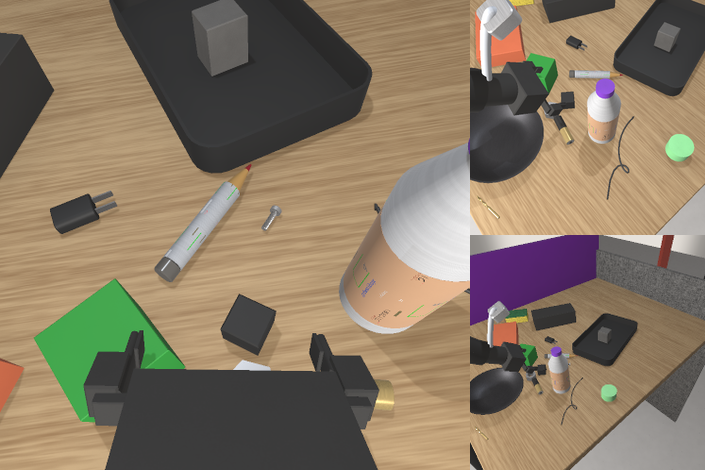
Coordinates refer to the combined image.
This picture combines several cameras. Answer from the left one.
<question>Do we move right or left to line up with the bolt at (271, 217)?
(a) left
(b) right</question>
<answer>b</answer>
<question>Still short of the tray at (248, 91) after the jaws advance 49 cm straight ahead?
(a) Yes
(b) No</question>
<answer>b</answer>
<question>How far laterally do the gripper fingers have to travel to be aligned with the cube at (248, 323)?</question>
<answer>1.6 cm to the right</answer>
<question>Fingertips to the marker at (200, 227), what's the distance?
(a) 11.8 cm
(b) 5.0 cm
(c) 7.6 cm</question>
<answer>a</answer>
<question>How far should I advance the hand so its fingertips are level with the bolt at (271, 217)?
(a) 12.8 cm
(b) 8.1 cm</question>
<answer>a</answer>
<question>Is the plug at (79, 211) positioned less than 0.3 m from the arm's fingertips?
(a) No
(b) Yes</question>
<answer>b</answer>
